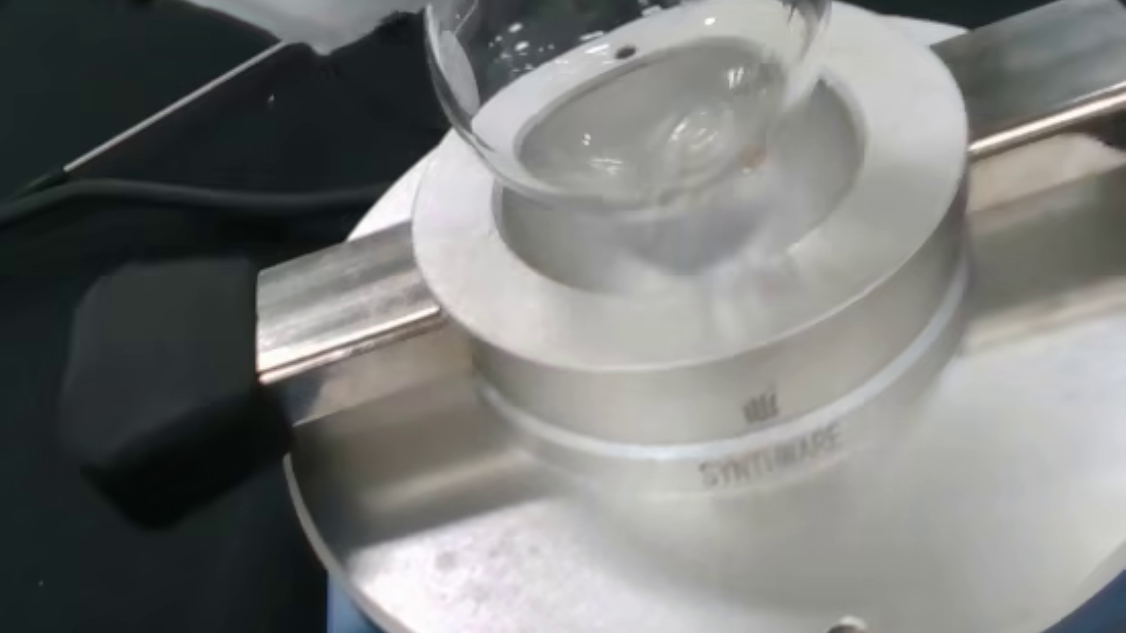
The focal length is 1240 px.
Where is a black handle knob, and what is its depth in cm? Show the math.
Pixel: (170, 419)
Edge pixels: (62, 414), (256, 373)
Size in the image = sqrt((256 - 62)**2 + (414 - 373)**2) = 198 px
True size ~ 2.9 cm
Distance from the camera = focal length * true size / size in the image = 1240 * 2.9 / 198 = 18.2 cm
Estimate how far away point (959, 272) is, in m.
0.169
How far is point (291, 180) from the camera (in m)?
0.413
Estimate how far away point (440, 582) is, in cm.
17.5
